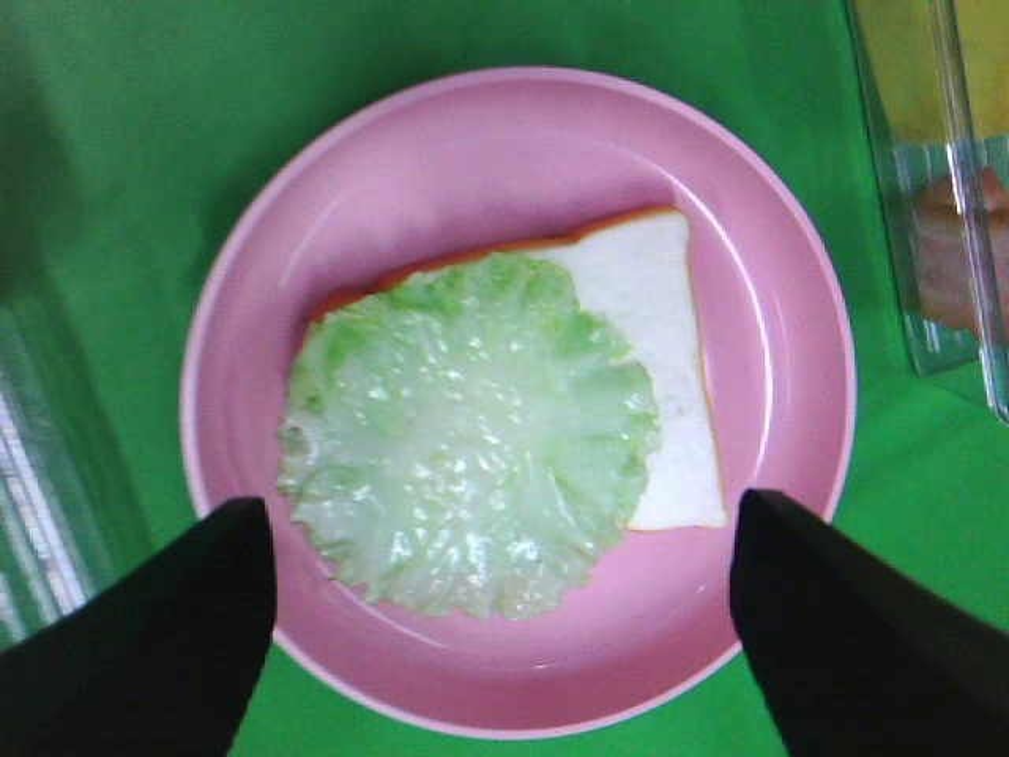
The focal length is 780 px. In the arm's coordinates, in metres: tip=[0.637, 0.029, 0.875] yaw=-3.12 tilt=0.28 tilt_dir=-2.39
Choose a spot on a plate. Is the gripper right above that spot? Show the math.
Plate: pixel (475, 158)
Where the gripper would land: (411, 382)
Offset right in the picture ≈ 0.021 m
Offset up in the picture ≈ 0.067 m
Picture right, in the arm's axes = (cos(yaw), sin(yaw)) = (cos(-3.12), sin(-3.12)) = (-1.000, -0.022)
Picture up, in the arm's axes = (-sin(yaw), cos(yaw)) = (0.022, -1.000)
Move = offset right × picture right + offset up × picture up = 0.021 × (-1.000, -0.022) + 0.067 × (0.022, -1.000) = (-0.020, -0.067) m
Target = tip + move = (0.637, 0.029) + (-0.020, -0.067) = (0.617, -0.038) m
Length of the move = √((-0.020)² + (-0.067)²) = 0.070 m
Lined up (within 0.02 m)? 0.070 ≥ 0.02, so no
